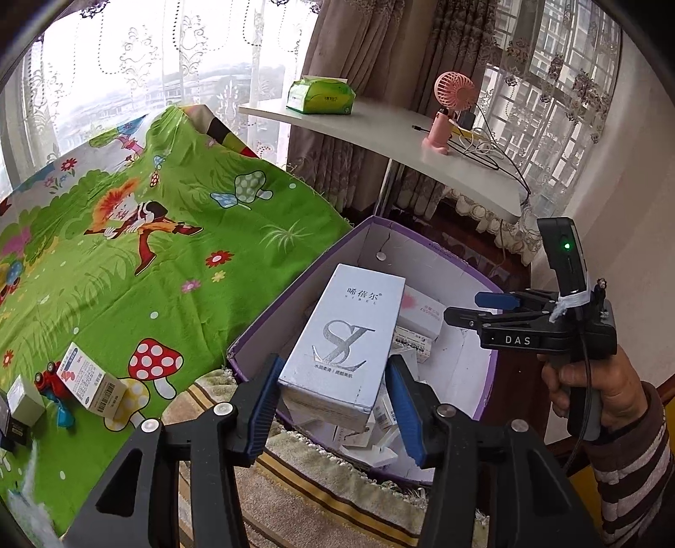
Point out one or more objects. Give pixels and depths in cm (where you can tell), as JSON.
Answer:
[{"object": "white medicine box", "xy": [91, 382]}, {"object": "purple box", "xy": [422, 240], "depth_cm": 38.0}, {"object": "red toy", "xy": [51, 380]}, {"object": "green cartoon cloth", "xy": [139, 261], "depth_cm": 27.9}, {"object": "tall silver-white carton", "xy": [346, 342], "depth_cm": 11.3}]

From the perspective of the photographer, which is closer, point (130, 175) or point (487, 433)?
point (487, 433)

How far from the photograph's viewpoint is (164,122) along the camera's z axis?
1.183 feet

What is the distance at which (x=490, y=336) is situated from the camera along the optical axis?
0.17 m

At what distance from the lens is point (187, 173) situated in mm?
352

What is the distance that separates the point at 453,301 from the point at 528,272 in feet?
4.52

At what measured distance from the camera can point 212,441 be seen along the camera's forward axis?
60mm

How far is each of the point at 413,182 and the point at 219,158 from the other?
48.80 inches

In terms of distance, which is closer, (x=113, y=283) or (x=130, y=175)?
(x=113, y=283)

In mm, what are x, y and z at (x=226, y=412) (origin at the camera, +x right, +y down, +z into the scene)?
(-35, 40, 74)

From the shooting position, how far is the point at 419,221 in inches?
62.86

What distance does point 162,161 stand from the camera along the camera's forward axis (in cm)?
34.0

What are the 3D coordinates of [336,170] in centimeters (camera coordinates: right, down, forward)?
(1.7, -54.6, 107.9)

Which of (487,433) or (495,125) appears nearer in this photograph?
(487,433)

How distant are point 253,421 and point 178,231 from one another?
344 mm

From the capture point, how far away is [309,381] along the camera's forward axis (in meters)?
0.10

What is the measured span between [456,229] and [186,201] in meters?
1.56

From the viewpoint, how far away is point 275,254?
313 millimetres
